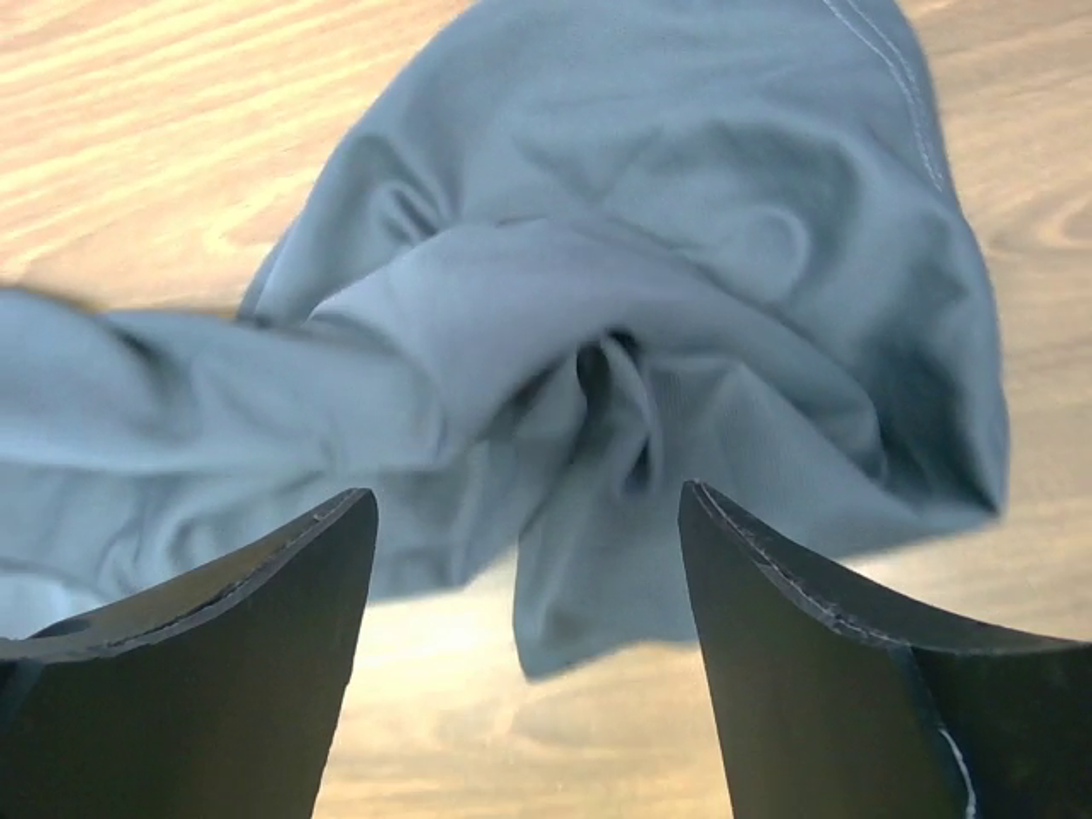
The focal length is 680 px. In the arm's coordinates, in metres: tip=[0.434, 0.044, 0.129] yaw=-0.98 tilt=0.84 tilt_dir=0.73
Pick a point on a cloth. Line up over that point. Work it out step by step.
Cloth: pixel (548, 340)
Where the gripper would land: (557, 474)
Offset right in the picture ≈ 0.001 m
Offset up in the picture ≈ 0.037 m
Picture right, in the arm's axes = (cos(yaw), sin(yaw)) = (cos(-0.98), sin(-0.98)) = (0.557, -0.830)
Picture up, in the arm's axes = (-sin(yaw), cos(yaw)) = (0.830, 0.557)
Move = offset right × picture right + offset up × picture up = 0.001 × (0.557, -0.830) + 0.037 × (0.830, 0.557) = (0.031, 0.020) m
New position = tip + move = (0.434, 0.044) + (0.031, 0.020) = (0.465, 0.064) m
Distance to move = √(0.031² + 0.020²) = 0.037 m
Lined up to begin with (within 0.02 m)? 0.037 ≥ 0.02, so no
